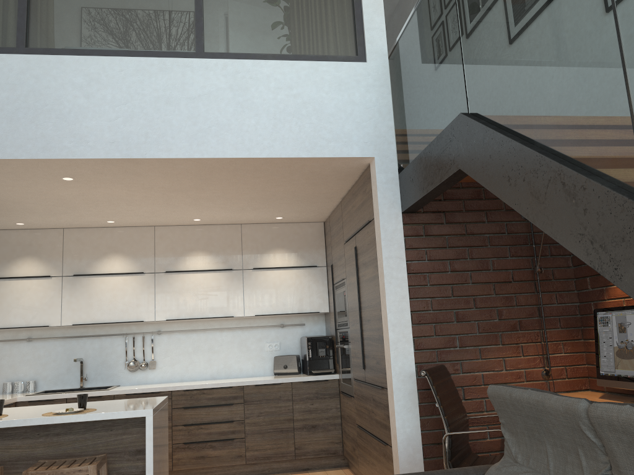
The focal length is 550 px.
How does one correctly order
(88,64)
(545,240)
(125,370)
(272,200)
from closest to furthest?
(88,64) < (545,240) < (272,200) < (125,370)

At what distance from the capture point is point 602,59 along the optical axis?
1.77 meters

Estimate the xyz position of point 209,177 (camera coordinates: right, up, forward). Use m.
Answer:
(-0.78, 0.44, 3.99)

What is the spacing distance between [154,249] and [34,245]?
43.9 inches

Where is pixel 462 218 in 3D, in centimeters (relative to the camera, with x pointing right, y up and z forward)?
(100, 13, 377)

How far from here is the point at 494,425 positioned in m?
3.54

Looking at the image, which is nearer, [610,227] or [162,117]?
[610,227]

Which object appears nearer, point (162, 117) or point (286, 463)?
point (162, 117)

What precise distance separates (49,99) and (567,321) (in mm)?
3712

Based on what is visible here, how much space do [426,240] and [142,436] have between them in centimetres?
222

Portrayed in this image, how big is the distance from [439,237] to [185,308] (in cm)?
279

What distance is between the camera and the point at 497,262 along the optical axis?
3.75m

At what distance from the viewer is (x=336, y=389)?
17.1 feet

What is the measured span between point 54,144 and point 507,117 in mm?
2688

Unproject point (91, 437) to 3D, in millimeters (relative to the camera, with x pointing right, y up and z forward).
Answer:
(-1383, -1228, 3365)

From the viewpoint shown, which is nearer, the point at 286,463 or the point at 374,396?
the point at 374,396

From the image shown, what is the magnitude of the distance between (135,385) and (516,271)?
3.77m

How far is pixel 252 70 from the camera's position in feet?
12.3

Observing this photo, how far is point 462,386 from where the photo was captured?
3554 mm

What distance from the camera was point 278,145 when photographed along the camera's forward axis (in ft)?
12.0

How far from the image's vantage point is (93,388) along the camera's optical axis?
17.4 ft

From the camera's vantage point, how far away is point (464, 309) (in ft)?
12.0

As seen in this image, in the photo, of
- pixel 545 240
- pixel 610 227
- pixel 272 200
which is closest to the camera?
pixel 610 227
